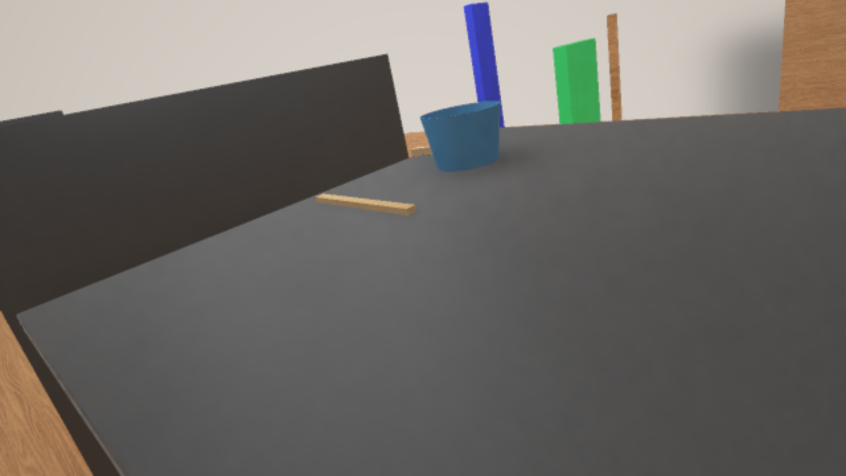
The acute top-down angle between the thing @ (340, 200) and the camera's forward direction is 40°.
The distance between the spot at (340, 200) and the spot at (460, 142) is 24.5cm.
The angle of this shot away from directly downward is 70°.
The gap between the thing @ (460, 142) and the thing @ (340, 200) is 19.2cm.
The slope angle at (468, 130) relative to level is 81°.
